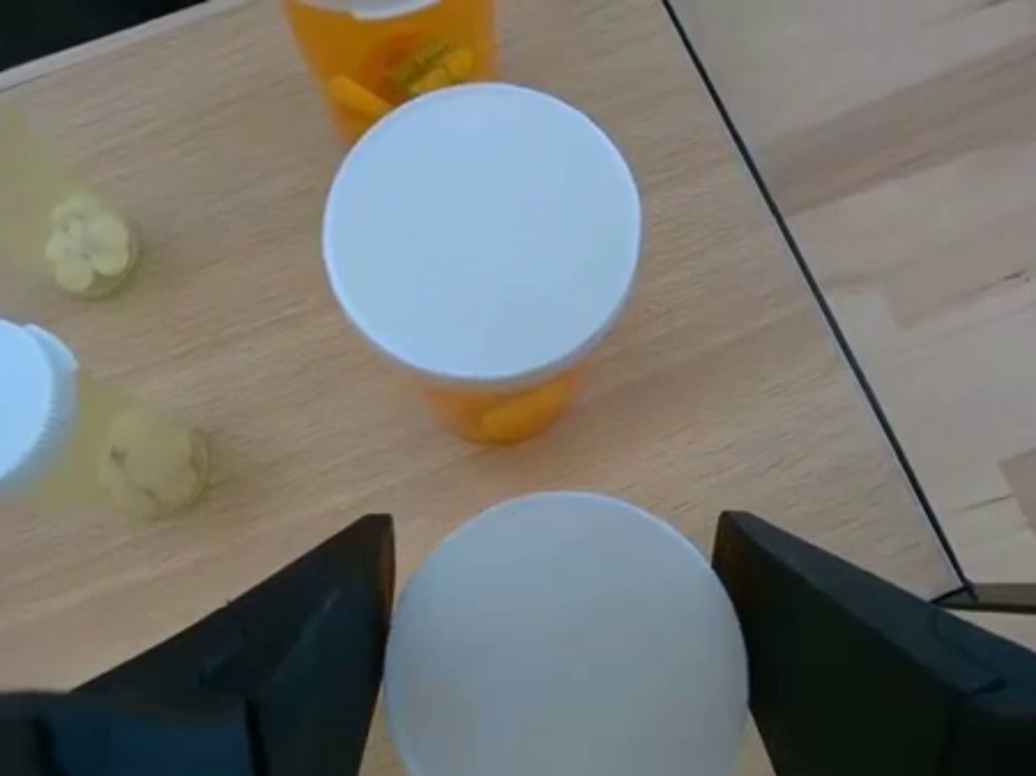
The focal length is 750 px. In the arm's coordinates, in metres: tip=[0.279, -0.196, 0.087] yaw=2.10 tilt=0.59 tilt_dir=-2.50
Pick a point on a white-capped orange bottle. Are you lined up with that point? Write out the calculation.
White-capped orange bottle: pixel (565, 657)
Going straight down, the gripper lands at: (562, 545)
Gap right in the image ≈ 0.000 m
Gap up in the image ≈ -0.014 m
Image right, in the arm's axes = (cos(yaw), sin(yaw)) = (cos(2.10), sin(2.10)) = (-0.505, 0.863)
Image up, in the arm's axes = (-sin(yaw), cos(yaw)) = (-0.863, -0.505)
Move = gap right × image right + gap up × image up = 0.000 × (-0.505, 0.863) + (-0.014) × (-0.863, -0.505) = (0.012, 0.007) m
New position = tip + move = (0.279, -0.196) + (0.012, 0.007) = (0.291, -0.189) m
Length of the move = √(0.012² + 0.007²) = 0.014 m
Lined up (within 0.02 m)? 0.014 < 0.02, so yes
